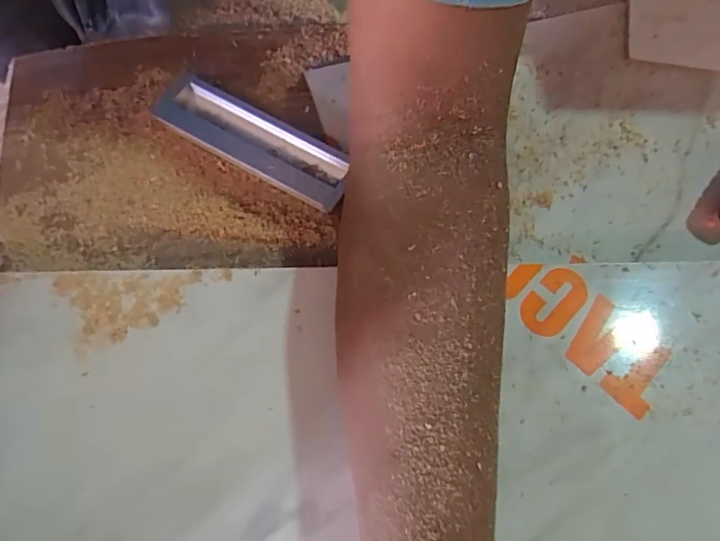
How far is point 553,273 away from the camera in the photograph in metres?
0.286

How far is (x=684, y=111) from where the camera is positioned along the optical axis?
1.167ft

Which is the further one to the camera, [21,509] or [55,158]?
[55,158]

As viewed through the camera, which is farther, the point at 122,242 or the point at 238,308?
the point at 122,242

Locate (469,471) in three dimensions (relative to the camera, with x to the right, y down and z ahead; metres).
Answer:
(0.044, 0.080, 0.199)

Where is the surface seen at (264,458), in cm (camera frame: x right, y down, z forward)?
(-4.8, 9.4, 25.1)

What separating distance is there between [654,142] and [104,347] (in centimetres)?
36.5

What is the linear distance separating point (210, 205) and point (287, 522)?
0.603ft

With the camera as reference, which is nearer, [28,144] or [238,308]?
[238,308]

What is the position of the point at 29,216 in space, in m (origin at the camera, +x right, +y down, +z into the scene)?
(-0.201, -0.032, 0.317)

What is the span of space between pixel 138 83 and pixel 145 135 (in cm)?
4.2

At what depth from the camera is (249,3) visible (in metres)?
0.374

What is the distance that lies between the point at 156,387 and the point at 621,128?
13.16 inches

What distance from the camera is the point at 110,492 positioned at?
246 millimetres

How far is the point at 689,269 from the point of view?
0.289 metres

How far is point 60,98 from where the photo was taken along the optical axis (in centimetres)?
34.6

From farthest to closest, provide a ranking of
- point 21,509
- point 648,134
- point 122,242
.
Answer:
1. point 648,134
2. point 122,242
3. point 21,509

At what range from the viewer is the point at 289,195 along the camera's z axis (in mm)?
318

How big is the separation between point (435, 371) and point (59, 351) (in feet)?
0.647

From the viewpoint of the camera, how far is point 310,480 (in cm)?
24.5

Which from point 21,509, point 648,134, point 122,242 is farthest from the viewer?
point 648,134

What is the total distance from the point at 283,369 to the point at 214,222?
102 mm

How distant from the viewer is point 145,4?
573 millimetres
